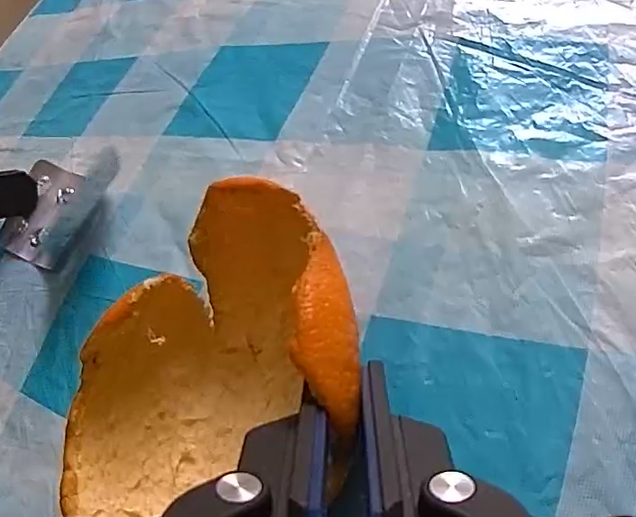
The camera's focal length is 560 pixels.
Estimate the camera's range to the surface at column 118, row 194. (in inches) Relative to the camera, the surface at column 118, row 194 sits at a depth of 8.1 inches.
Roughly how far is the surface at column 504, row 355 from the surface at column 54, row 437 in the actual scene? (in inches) The distance of the surface at column 504, row 355 from the surface at column 54, row 437 is about 5.3 inches.
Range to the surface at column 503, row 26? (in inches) Relative to the camera, the surface at column 503, row 26 sits at a depth of 7.3 inches.
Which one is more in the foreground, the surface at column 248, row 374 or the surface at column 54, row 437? In this photo, of the surface at column 248, row 374 and the surface at column 54, row 437, the one closer to the camera is the surface at column 248, row 374.
